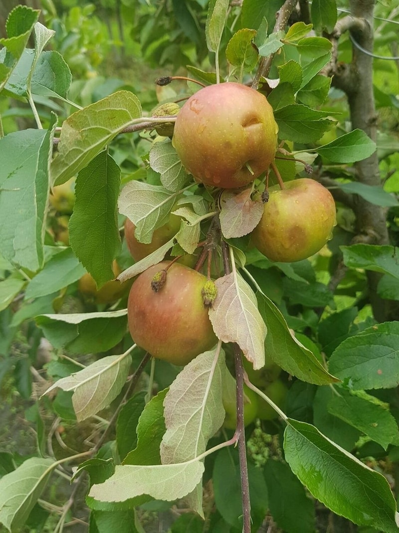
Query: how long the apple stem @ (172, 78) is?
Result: 3.6 centimetres or so.
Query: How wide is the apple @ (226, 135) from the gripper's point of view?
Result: 6.7 centimetres
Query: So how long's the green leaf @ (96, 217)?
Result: Around 9.6 centimetres, longest side.
